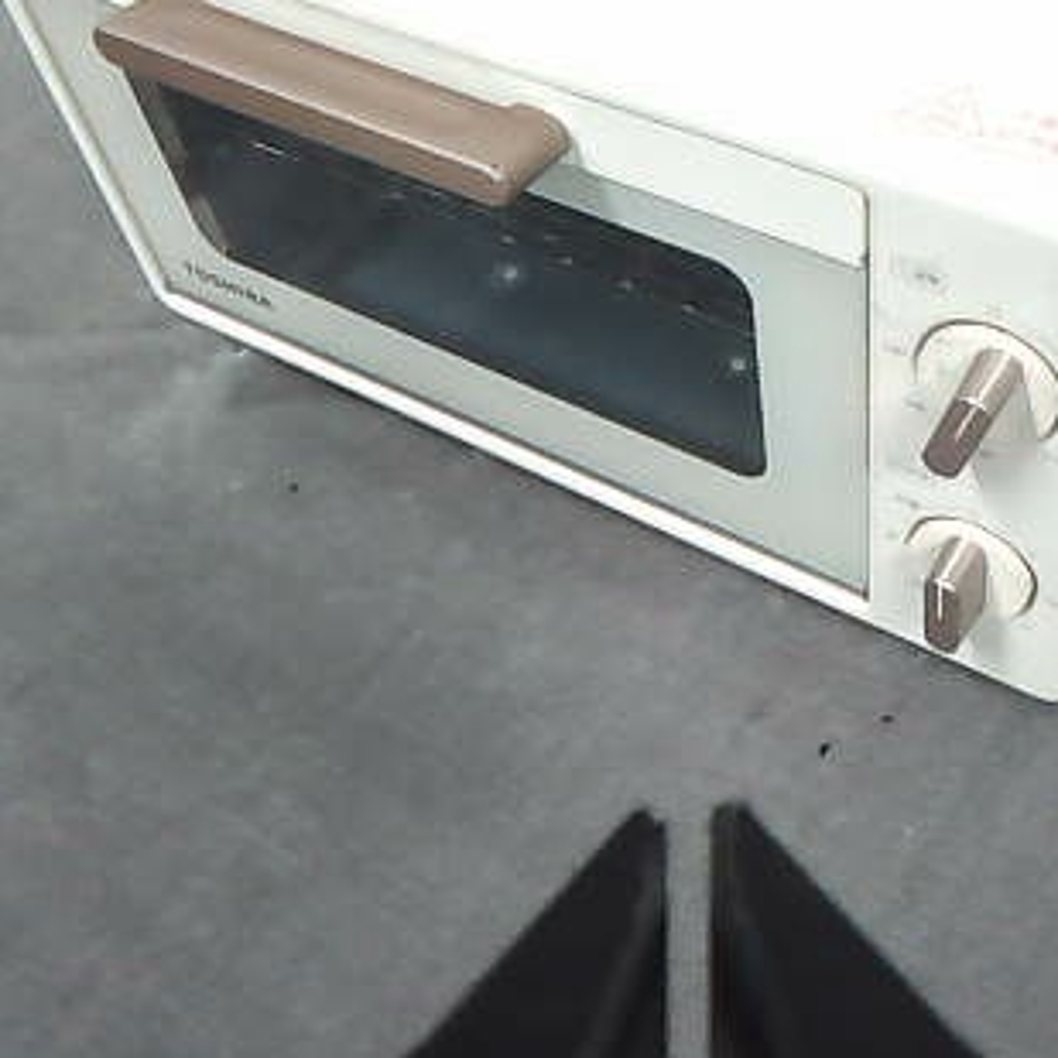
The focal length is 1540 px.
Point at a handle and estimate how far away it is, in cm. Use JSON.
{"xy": [474, 148], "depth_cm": 36.8}
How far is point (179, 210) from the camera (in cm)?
53.7
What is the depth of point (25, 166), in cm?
68.3
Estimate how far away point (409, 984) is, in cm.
44.0
